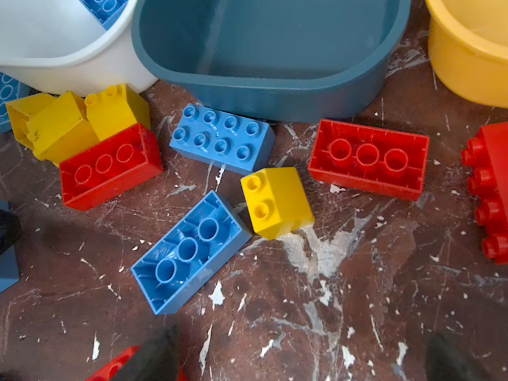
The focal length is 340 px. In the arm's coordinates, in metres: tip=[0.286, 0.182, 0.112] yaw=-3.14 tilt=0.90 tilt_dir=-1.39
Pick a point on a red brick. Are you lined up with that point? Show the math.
Red brick: at (110, 166)
Going straight down, the gripper lands at: (340, 329)
Offset right in the picture ≈ -0.149 m
Offset up in the picture ≈ 0.090 m
Picture right, in the arm's axes = (cos(yaw), sin(yaw)) = (cos(-3.14), sin(-3.14)) = (-1.000, -0.002)
Picture up, in the arm's axes = (-sin(yaw), cos(yaw)) = (0.002, -1.000)
Move = offset right × picture right + offset up × picture up = -0.149 × (-1.000, -0.002) + 0.090 × (0.002, -1.000) = (0.149, -0.090) m
New position = tip + move = (0.286, 0.182) + (0.149, -0.090) = (0.435, 0.092) m
Length of the move = √(0.149² + (-0.090)²) = 0.174 m
Lined up (within 0.02 m)? 0.174 ≥ 0.02, so no
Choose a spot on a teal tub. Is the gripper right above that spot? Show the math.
Teal tub: at (259, 92)
Going straight down, the gripper lands at: (340, 329)
Offset right in the picture ≈ -0.034 m
Offset up in the picture ≈ 0.111 m
Picture right, in the arm's axes = (cos(yaw), sin(yaw)) = (cos(-3.14), sin(-3.14)) = (-1.000, -0.002)
Picture up, in the arm's axes = (-sin(yaw), cos(yaw)) = (0.002, -1.000)
Move = offset right × picture right + offset up × picture up = -0.034 × (-1.000, -0.002) + 0.111 × (0.002, -1.000) = (0.034, -0.111) m
New position = tip + move = (0.286, 0.182) + (0.034, -0.111) = (0.320, 0.071) m
Length of the move = √(0.034² + (-0.111)²) = 0.116 m
Lined up (within 0.02 m)? 0.116 ≥ 0.02, so no
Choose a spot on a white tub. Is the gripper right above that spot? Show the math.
White tub: at (51, 67)
Going straight down, the gripper lands at: (340, 329)
Offset right in the picture ≈ -0.174 m
Offset up in the picture ≈ 0.141 m
Picture right, in the arm's axes = (cos(yaw), sin(yaw)) = (cos(-3.14), sin(-3.14)) = (-1.000, -0.002)
Picture up, in the arm's axes = (-sin(yaw), cos(yaw)) = (0.002, -1.000)
Move = offset right × picture right + offset up × picture up = -0.174 × (-1.000, -0.002) + 0.141 × (0.002, -1.000) = (0.174, -0.141) m
New position = tip + move = (0.286, 0.182) + (0.174, -0.141) = (0.460, 0.041) m
Length of the move = √(0.174² + (-0.141)²) = 0.224 m
Lined up (within 0.02 m)? 0.224 ≥ 0.02, so no
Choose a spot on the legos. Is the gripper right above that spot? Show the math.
Legos: at (223, 137)
Going straight down, the gripper lands at: (340, 329)
Offset right in the picture ≈ -0.071 m
Offset up in the picture ≈ 0.105 m
Picture right, in the arm's axes = (cos(yaw), sin(yaw)) = (cos(-3.14), sin(-3.14)) = (-1.000, -0.002)
Picture up, in the arm's axes = (-sin(yaw), cos(yaw)) = (0.002, -1.000)
Move = offset right × picture right + offset up × picture up = -0.071 × (-1.000, -0.002) + 0.105 × (0.002, -1.000) = (0.071, -0.105) m
New position = tip + move = (0.286, 0.182) + (0.071, -0.105) = (0.357, 0.077) m
Length of the move = √(0.071² + (-0.105)²) = 0.127 m
Lined up (within 0.02 m)? 0.127 ≥ 0.02, so no
